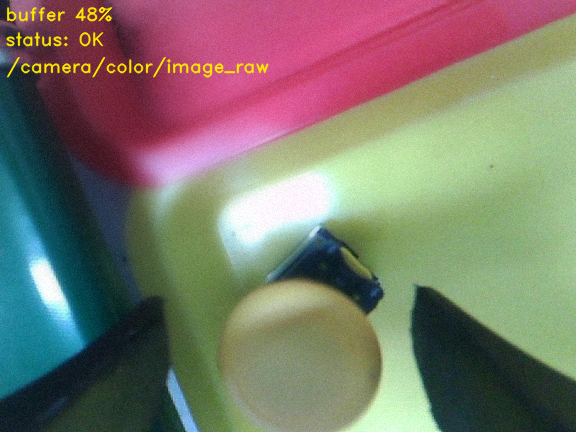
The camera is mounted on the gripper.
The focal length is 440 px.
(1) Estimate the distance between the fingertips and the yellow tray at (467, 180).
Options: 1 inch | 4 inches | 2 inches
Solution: 4 inches
